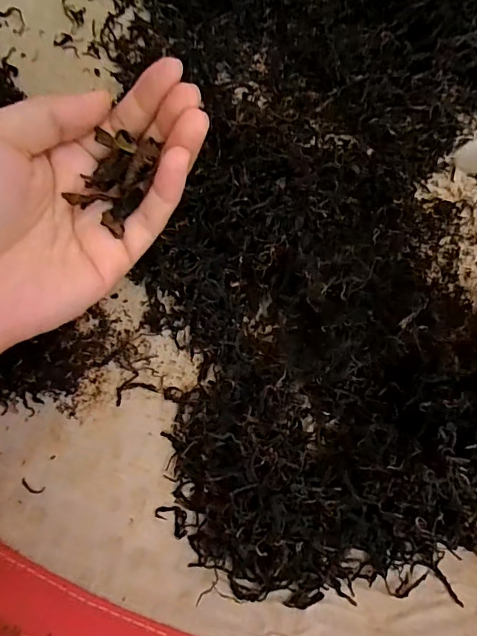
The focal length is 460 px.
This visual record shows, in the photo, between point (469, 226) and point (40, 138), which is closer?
point (40, 138)

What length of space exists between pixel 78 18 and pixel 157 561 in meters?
0.342

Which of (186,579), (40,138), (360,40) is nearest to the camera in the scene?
(40,138)

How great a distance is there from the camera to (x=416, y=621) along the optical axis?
0.231 metres

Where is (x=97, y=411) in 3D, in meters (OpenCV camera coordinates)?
(-0.082, 0.054, 0.263)

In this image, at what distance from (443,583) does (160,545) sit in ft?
0.501

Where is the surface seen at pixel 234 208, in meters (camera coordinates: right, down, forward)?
(-0.002, -0.062, 0.260)

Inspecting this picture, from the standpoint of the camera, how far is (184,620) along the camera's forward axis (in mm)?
225

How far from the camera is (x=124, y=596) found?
0.756 ft

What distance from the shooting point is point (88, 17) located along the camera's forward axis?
1.012 feet

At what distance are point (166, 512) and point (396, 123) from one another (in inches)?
10.49

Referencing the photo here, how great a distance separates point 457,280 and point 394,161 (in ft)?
0.268

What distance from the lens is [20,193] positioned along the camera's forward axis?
173 mm

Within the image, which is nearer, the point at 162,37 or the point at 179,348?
the point at 179,348

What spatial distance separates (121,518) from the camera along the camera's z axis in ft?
0.810

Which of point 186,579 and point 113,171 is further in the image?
point 186,579

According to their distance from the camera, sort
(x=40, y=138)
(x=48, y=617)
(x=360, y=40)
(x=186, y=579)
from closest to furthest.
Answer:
(x=40, y=138) → (x=48, y=617) → (x=186, y=579) → (x=360, y=40)

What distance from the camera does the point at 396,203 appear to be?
0.257m

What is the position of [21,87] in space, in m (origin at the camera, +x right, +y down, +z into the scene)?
(-0.140, -0.149, 0.296)

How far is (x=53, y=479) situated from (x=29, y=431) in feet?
0.098

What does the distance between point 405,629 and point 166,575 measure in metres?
0.124

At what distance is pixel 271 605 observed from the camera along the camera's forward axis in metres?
0.231

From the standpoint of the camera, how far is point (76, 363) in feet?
0.872
